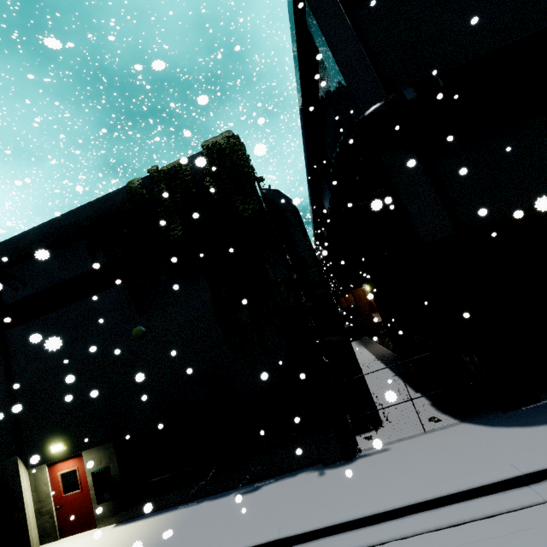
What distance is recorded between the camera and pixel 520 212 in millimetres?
6379

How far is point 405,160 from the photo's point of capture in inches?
339

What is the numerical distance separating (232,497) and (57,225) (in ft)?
36.9

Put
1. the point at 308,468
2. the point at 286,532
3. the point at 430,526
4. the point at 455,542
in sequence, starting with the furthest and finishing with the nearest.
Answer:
1. the point at 308,468
2. the point at 286,532
3. the point at 430,526
4. the point at 455,542

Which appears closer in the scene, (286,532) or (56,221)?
(286,532)

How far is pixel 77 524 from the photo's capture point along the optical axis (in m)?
9.09

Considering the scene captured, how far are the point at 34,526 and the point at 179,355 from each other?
7538mm

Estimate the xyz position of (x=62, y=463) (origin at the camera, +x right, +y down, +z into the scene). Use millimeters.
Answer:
(-7288, 6578, 9461)

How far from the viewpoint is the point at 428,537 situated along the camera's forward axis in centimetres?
492

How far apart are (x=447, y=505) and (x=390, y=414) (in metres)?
4.31

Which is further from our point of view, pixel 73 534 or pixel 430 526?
pixel 73 534

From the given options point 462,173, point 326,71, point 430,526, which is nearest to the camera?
point 430,526

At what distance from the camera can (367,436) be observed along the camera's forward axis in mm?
8633

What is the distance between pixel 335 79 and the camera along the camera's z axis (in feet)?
33.3

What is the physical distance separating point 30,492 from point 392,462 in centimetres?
1202

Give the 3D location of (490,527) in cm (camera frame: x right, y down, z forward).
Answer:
(373, 438, 471)

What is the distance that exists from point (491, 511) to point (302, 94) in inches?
661

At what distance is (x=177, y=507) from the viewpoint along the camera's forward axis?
8484 millimetres

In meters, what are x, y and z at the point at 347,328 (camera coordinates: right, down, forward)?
(8.19, 6.11, 30.30)

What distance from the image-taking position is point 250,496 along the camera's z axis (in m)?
7.67

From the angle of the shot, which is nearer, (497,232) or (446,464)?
(446,464)

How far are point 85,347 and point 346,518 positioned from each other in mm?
9604

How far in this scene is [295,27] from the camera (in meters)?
10.9
